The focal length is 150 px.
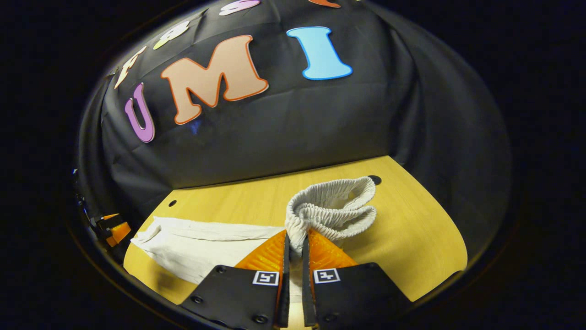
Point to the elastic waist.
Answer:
[334, 208]

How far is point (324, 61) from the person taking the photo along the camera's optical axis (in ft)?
1.23

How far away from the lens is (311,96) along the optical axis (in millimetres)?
451

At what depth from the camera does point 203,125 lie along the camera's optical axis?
0.50m

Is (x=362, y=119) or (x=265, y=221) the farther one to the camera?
(x=362, y=119)

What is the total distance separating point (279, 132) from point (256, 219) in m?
0.35

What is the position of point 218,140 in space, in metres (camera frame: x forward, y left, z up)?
(0.541, 0.310, 0.130)

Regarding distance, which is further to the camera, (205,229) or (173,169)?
(173,169)

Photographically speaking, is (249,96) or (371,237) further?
(249,96)

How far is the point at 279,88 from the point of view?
0.44 meters

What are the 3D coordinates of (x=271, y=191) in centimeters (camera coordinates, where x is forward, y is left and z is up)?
(50.6, 7.7, -9.2)

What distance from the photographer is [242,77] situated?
0.41 m

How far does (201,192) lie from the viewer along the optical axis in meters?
0.59

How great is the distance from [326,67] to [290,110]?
0.23 metres

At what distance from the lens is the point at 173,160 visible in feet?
1.84

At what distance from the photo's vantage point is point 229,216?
0.41 meters

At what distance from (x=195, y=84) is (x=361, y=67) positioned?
63.8cm

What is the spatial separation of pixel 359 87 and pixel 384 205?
0.45m
